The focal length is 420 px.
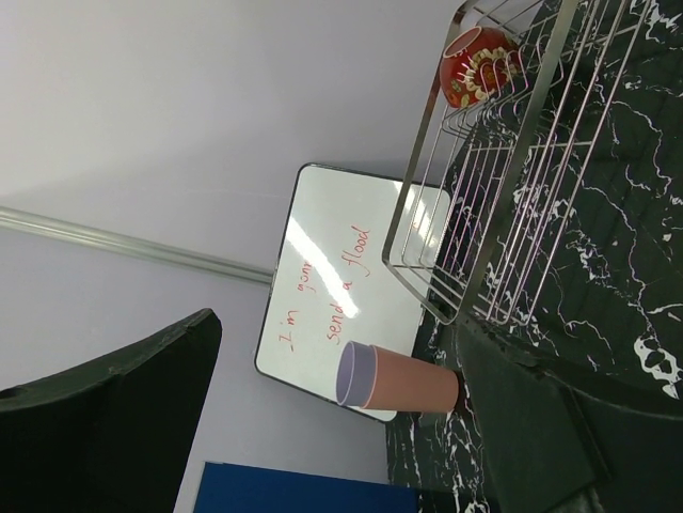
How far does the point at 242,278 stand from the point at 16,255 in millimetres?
456

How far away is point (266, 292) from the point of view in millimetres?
967

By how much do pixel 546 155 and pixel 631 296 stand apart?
22.6cm

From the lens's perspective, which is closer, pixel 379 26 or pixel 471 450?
pixel 471 450

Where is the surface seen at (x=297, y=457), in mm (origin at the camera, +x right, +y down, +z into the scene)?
(-82, 352, 738)

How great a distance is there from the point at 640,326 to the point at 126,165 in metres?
0.842

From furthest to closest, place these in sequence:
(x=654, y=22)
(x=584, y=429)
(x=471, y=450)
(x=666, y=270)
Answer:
(x=471, y=450)
(x=654, y=22)
(x=666, y=270)
(x=584, y=429)

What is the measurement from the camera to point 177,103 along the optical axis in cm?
71.4

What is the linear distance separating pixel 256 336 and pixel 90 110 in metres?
0.522

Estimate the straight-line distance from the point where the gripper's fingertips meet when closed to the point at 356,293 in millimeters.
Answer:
597

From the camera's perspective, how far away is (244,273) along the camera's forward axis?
96.5cm

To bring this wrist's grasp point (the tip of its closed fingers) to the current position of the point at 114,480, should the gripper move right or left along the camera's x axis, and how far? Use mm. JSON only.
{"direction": "left", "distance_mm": 41}

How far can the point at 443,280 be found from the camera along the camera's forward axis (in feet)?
2.299

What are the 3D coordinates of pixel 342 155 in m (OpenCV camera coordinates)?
(-0.002, -0.196, 0.779)

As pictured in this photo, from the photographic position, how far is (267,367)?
80.3 cm

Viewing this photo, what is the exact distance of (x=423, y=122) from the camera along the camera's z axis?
0.653 meters

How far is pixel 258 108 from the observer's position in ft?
2.356

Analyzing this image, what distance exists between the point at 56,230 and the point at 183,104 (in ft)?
1.440

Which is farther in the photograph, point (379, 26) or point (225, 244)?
point (225, 244)

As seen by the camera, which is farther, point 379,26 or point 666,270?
point 379,26

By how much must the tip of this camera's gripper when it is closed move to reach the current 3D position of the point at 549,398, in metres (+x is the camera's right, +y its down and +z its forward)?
(0.042, 0.007, -0.069)

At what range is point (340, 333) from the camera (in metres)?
0.752

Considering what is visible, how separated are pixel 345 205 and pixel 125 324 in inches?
19.30

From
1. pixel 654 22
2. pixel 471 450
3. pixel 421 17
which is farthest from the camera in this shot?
pixel 421 17

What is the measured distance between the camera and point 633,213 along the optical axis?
365 mm

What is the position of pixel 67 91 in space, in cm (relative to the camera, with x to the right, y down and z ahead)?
(-46.9, -28.8, 70.2)

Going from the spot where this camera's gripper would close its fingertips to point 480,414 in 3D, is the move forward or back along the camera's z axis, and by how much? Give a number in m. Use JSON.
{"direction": "back", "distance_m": 0.031}
